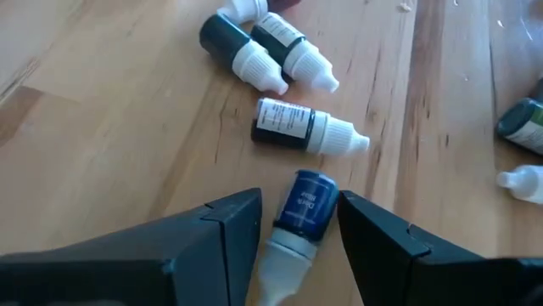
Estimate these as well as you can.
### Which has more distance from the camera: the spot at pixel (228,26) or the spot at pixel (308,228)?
spot at pixel (228,26)

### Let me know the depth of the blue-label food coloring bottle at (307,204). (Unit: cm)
9.5

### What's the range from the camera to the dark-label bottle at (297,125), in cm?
10.6

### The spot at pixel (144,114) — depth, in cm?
12.3

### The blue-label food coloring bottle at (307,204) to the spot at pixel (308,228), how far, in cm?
0.8

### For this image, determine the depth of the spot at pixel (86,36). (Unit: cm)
13.7

